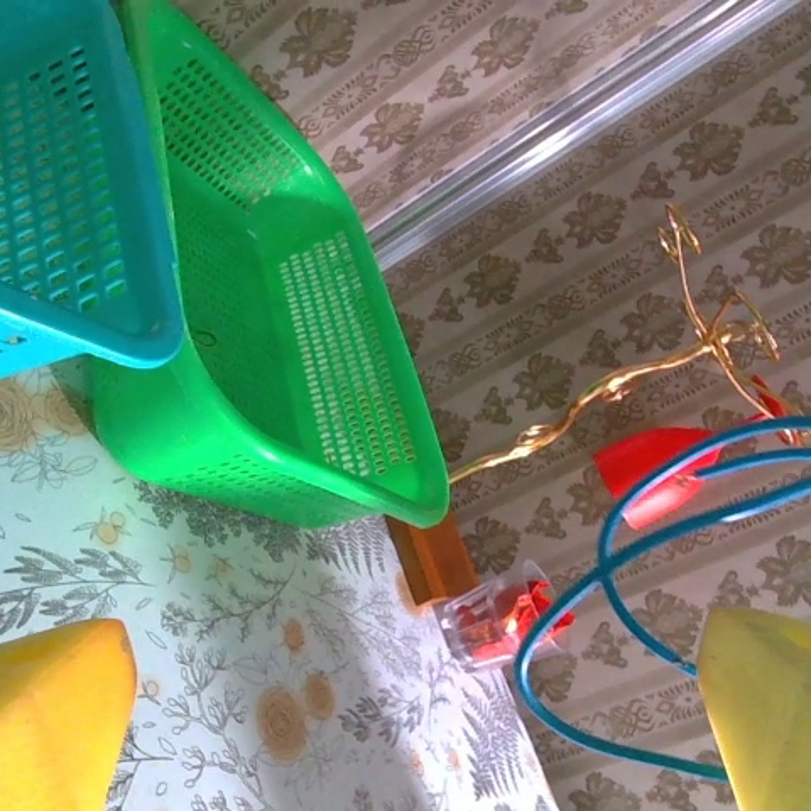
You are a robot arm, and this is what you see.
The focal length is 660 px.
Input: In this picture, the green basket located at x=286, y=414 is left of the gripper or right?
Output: Left, as far as I can tell.
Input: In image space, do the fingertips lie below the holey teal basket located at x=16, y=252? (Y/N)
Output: Y.
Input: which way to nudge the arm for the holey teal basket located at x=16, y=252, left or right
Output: For the holey teal basket located at x=16, y=252, it's left.
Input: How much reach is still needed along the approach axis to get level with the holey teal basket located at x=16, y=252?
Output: The holey teal basket located at x=16, y=252: 22.9 centimetres.
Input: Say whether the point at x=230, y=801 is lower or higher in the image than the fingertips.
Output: The point at x=230, y=801 is lower in the image.
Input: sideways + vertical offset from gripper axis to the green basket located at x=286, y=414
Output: The alignment correction needed for the green basket located at x=286, y=414 in the gripper's own frame is 9.5 centimetres to the left and 16.2 centimetres down.
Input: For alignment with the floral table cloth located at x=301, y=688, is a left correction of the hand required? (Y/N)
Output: Y
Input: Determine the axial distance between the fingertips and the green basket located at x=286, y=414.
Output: Approximately 39.7 centimetres.
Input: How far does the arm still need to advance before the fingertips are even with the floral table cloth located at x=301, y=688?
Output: 20.6 centimetres more.
